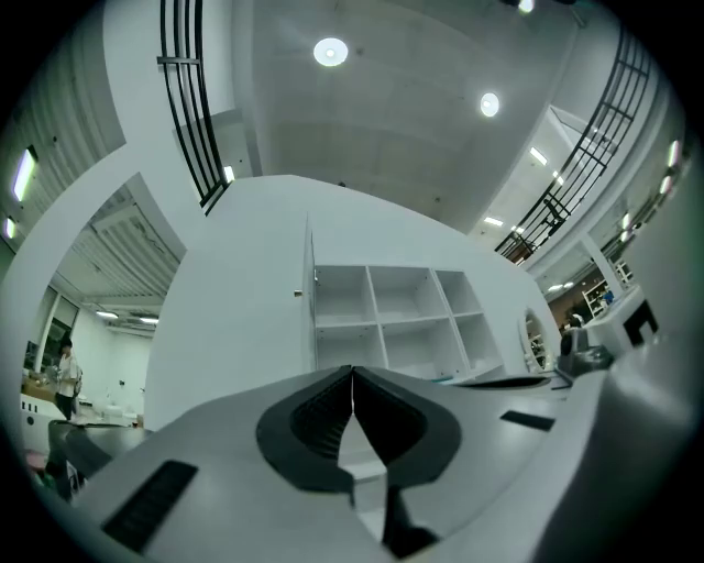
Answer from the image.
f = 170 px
How far off is point (349, 212) from whoever took this picture? Give it in m. Answer: about 1.56 meters
How far off is point (231, 366) from whoever took this picture? Give it in m. Answer: about 0.68 meters
How far off is point (250, 285) from whoever took this picture? Give it in m. Answer: about 0.95 meters
How far off is point (326, 187) from whoever took this picture? Give it in m. Answer: about 1.84 meters
How far off is point (443, 285) from whoever took this picture? Give it in m. Answer: about 1.05 meters
